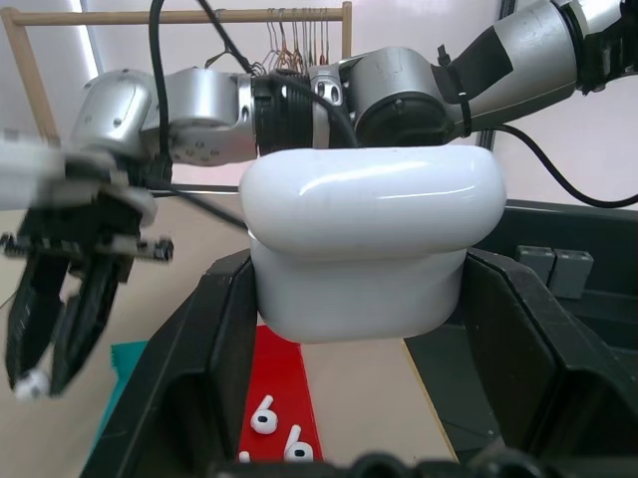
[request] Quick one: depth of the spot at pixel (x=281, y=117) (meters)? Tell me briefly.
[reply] 0.264 metres from the camera.
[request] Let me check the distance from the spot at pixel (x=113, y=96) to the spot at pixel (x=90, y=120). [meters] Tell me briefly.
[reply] About 0.022 metres.
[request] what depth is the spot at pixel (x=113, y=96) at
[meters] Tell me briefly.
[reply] The depth is 0.239 metres.
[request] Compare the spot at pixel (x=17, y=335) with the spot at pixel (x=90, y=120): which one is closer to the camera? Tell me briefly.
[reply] The spot at pixel (x=17, y=335).
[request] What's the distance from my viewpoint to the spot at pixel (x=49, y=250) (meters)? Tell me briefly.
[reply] The depth is 0.213 metres.
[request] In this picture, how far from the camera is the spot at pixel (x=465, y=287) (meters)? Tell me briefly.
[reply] Roughly 0.092 metres from the viewpoint.
